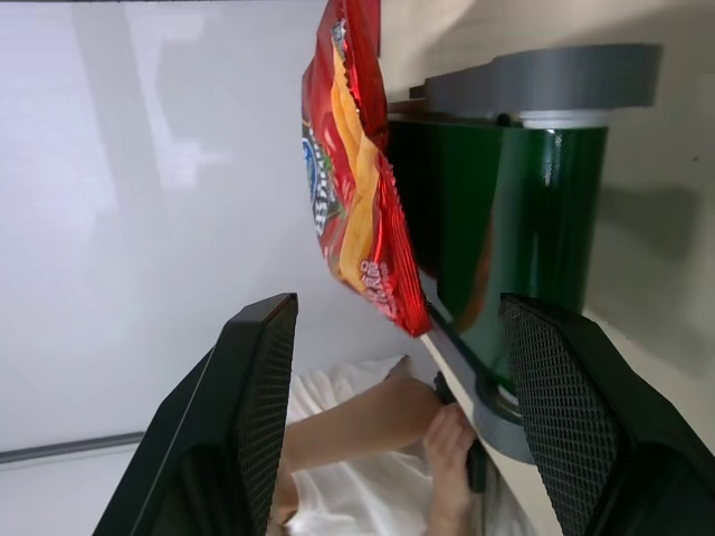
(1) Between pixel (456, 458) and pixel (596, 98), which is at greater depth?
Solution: Pixel (456, 458).
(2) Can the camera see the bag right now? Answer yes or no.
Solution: Yes.
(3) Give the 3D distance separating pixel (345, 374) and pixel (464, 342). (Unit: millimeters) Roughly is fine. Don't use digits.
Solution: Seven hundred thirty-seven millimetres.
